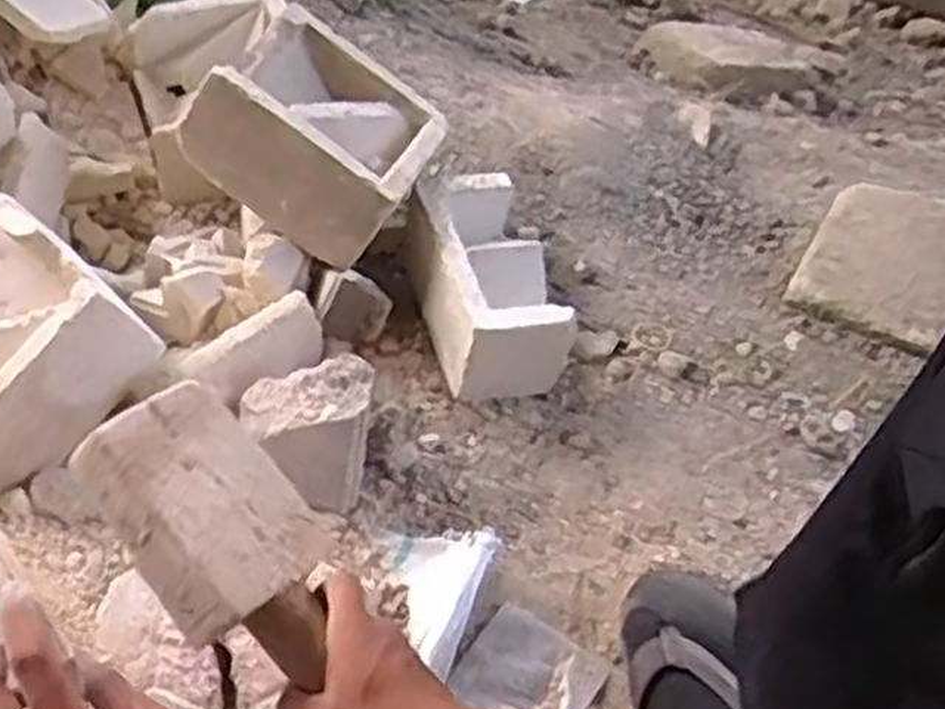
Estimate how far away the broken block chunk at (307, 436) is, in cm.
89.6
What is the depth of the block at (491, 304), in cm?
99.8
